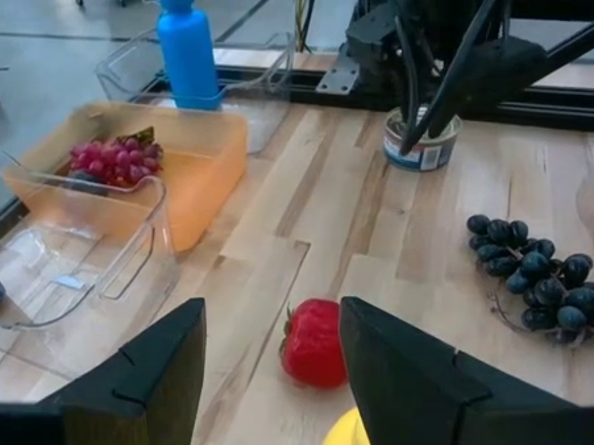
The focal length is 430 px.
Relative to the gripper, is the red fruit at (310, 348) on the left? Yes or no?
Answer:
No
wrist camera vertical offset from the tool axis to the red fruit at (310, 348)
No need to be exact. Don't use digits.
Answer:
Down by one hundred twenty-four millimetres
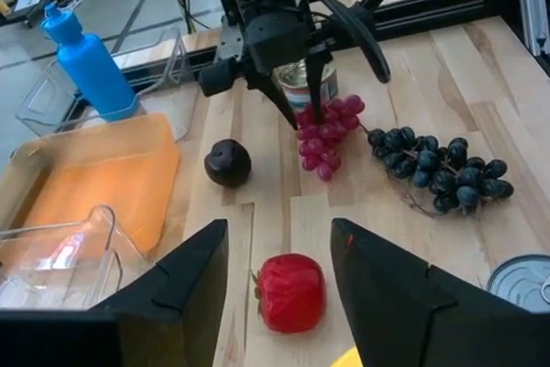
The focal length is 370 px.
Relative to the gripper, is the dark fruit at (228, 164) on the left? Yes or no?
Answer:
Yes
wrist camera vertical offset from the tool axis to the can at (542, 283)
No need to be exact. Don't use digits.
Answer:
Down by one hundred twenty-three millimetres
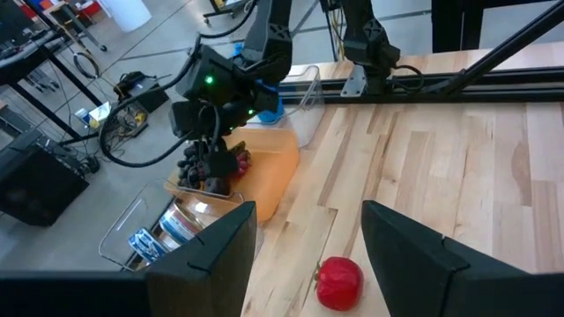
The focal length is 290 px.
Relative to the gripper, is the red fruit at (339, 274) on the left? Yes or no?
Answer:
No
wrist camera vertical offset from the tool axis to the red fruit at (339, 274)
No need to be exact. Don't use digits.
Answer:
Down by two hundred nine millimetres
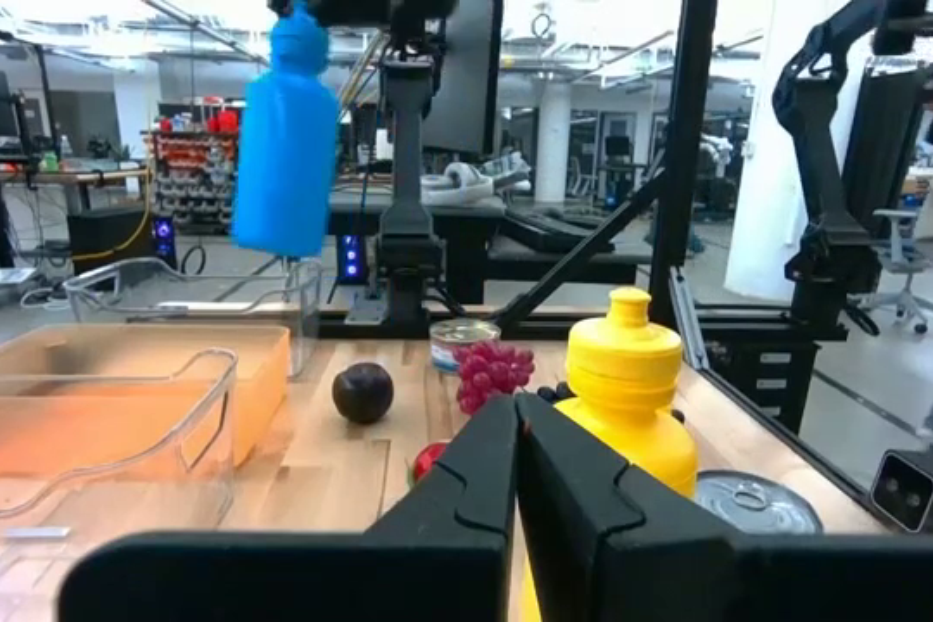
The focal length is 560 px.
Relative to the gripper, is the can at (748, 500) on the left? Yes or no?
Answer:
No
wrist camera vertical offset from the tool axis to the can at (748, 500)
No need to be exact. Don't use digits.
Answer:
Down by one hundred ninety-two millimetres
